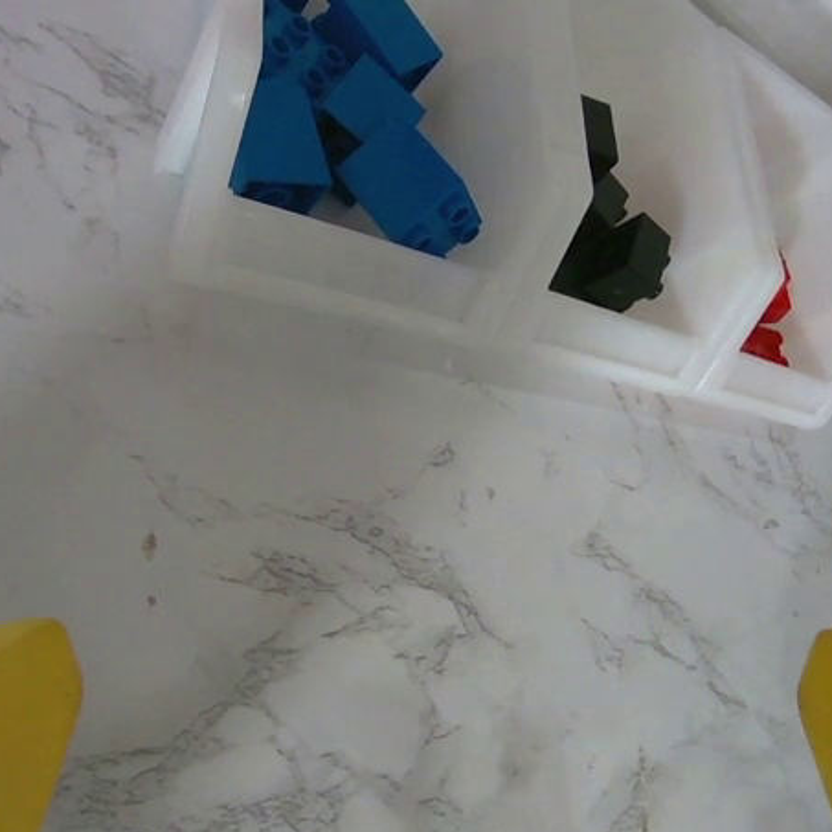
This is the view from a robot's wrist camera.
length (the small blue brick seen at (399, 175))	4.7 cm
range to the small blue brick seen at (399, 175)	24.9 cm
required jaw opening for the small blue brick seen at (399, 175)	3.3 cm
